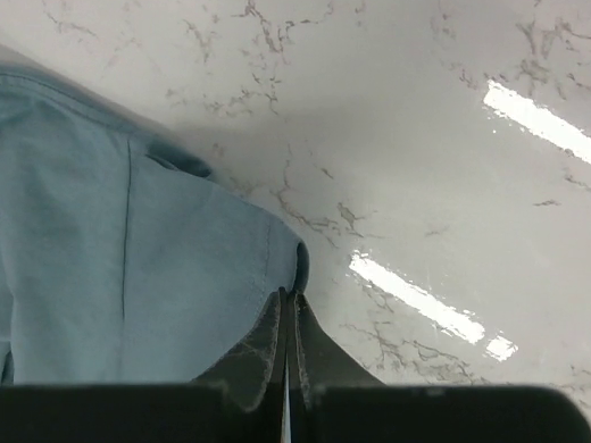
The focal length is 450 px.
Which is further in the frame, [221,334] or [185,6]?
[221,334]

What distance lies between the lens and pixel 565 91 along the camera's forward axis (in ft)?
0.550

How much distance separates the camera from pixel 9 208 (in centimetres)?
24.7

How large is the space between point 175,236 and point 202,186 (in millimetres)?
35

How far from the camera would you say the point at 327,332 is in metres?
0.233

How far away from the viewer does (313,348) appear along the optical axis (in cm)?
9.4

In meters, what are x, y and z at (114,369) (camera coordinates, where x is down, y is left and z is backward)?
(0.095, 0.116, -0.279)

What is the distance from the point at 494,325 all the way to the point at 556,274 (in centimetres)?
3.6

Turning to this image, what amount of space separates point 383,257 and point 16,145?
20.3cm

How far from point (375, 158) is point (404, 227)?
0.112ft

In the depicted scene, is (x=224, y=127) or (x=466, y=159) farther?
(x=224, y=127)

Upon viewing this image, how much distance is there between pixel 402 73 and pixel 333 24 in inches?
1.36

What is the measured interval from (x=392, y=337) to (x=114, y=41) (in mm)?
199

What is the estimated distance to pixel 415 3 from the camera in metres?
0.173

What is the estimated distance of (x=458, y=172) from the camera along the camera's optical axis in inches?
7.40

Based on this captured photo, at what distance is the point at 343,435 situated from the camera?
0.031 metres

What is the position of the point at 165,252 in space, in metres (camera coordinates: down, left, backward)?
(0.017, 0.070, -0.239)

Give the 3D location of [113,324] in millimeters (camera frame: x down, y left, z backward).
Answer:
(63, 111, -267)

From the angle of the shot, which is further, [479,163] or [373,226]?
[373,226]

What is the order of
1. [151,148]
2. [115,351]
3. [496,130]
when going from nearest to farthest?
[496,130] → [151,148] → [115,351]

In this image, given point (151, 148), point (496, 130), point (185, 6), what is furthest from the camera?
point (151, 148)

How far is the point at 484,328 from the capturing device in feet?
0.679

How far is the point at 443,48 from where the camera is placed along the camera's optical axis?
0.574 feet
